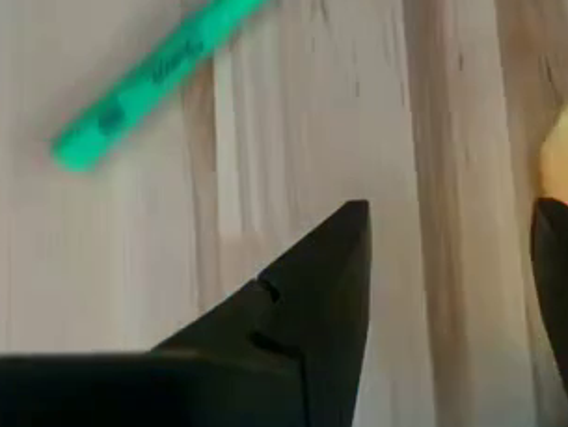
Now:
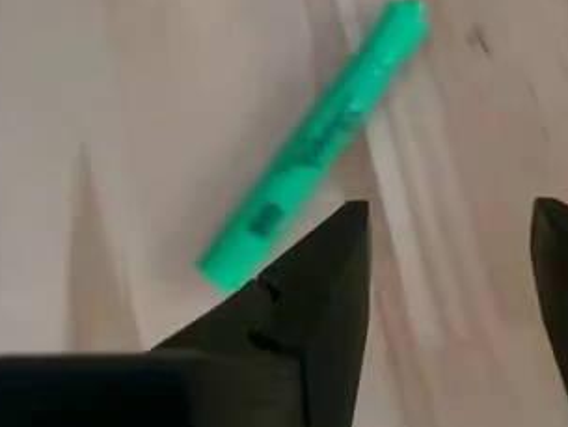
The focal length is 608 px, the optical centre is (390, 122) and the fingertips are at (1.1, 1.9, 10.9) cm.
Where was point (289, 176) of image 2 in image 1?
[138, 89]
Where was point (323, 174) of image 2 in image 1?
[166, 92]
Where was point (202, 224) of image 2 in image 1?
[60, 114]
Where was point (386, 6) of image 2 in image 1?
out of view
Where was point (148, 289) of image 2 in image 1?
[9, 159]
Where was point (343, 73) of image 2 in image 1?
[198, 13]
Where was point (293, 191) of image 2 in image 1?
[139, 101]
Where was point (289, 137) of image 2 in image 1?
[145, 57]
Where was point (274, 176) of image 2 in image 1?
[126, 87]
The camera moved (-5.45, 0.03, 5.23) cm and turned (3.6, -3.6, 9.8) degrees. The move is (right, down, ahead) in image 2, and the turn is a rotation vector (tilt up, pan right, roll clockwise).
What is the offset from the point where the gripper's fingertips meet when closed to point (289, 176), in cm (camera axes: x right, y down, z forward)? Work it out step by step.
Same point in image 1: (138, 89)
Lens distortion: small
With the camera's turn undone = (138, 89) rotated by (-3.6, 3.6, -9.8) degrees = (183, 167)
Parallax in x = 183 - 289 = -106 px
Pixels from centre = 183 - 390 = -207 px
Depth = (focal length * move right - pixels from centre * move ahead) / parallax = (608 * (-5.45) - (-207) * 5.23) / (-106) = (-3313.6 - (-1082.61)) / (-106) = -2230.99 / (-106) = 21.0 cm
Right of the camera = (x - centre x) * depth / focal length = (289 - 390) * 21.0 / 608 = -3.5 cm
Down from the camera = (y - centre y) * depth / focal length = (176 - 122) * 21.0 / 608 = 1.9 cm
Offset = (right, down, depth) - fingertips = (-3.5, 1.9, 21.0) - (1.1, 1.9, 10.9) = (-4.6, 0.0, 10.1) cm
Would closing now pinch that exact spot? no
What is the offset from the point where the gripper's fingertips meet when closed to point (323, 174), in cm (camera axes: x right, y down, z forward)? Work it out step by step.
Same point in image 1: (166, 92)
Lens distortion: small
With the camera's turn undone = (166, 92) rotated by (-3.6, 3.6, -9.8) degrees = (210, 165)
Parallax in x = 210 - 323 = -113 px
Pixels from centre = 210 - 390 = -180 px
Depth = (focal length * move right - pixels from centre * move ahead) / parallax = (608 * (-5.45) - (-180) * 5.23) / (-113) = (-3313.6 - (-941.4)) / (-113) = -2372.2 / (-113) = 21.0 cm
Right of the camera = (x - centre x) * depth / focal length = (323 - 390) * 21.0 / 608 = -2.3 cm
Down from the camera = (y - centre y) * depth / focal length = (174 - 122) * 21.0 / 608 = 1.8 cm
Offset = (right, down, depth) - fingertips = (-2.3, 1.8, 21.0) - (1.1, 1.9, 10.9) = (-3.4, -0.1, 10.1) cm
Would closing now pinch that exact spot? no
